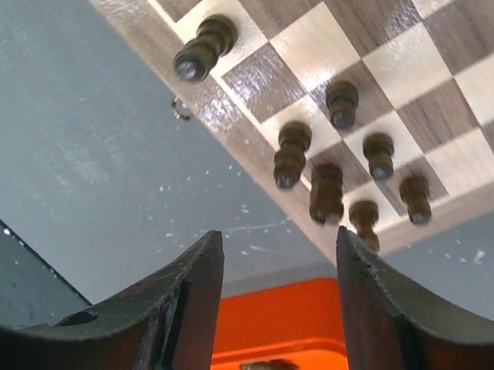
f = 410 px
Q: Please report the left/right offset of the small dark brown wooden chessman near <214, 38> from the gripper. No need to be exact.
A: 27 mm to the left
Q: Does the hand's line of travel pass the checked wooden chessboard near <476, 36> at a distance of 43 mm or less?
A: No
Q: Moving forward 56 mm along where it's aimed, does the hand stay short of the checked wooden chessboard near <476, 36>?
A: Yes
